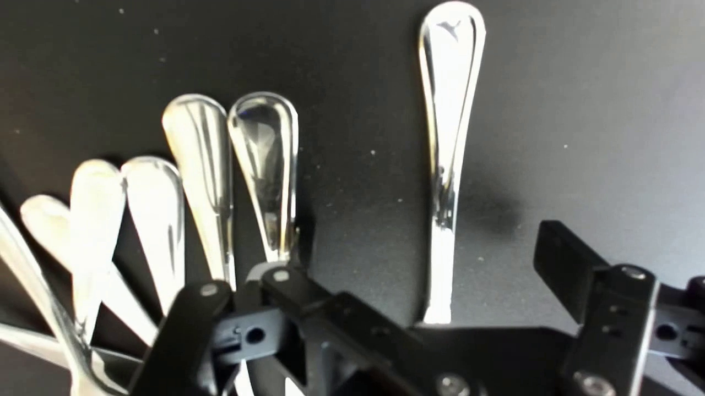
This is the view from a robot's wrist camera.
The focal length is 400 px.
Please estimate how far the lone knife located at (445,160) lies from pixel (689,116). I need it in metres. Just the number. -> 0.103
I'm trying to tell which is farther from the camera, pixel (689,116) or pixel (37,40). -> pixel (689,116)
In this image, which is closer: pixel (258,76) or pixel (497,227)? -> pixel (258,76)
